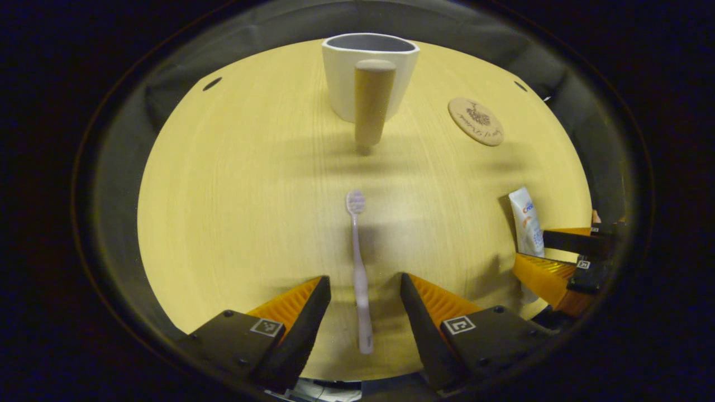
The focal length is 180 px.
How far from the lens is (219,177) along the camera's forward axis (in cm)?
15.0

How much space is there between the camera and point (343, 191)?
14.9 cm

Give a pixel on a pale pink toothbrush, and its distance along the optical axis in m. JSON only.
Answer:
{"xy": [357, 262], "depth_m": 0.134}

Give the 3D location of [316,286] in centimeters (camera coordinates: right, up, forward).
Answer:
(-3.1, -6.6, 11.6)

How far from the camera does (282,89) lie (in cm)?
17.4

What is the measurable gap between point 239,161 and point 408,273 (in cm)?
20.4

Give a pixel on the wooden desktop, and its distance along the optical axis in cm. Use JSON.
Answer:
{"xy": [234, 190], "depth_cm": 14.8}

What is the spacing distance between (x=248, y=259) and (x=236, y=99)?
0.255 m

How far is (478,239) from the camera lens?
0.143 meters

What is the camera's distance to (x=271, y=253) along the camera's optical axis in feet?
0.452

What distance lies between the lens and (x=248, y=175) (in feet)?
0.494

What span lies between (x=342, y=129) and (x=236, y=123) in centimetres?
14.4

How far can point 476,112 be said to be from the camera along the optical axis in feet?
0.541

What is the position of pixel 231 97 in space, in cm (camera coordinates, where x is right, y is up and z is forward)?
(-20.2, 19.5, 17.5)

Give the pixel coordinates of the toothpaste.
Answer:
(527, 221)

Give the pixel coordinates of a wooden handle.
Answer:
[372, 100]

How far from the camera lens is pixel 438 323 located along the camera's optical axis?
68 millimetres

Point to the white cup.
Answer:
[369, 70]
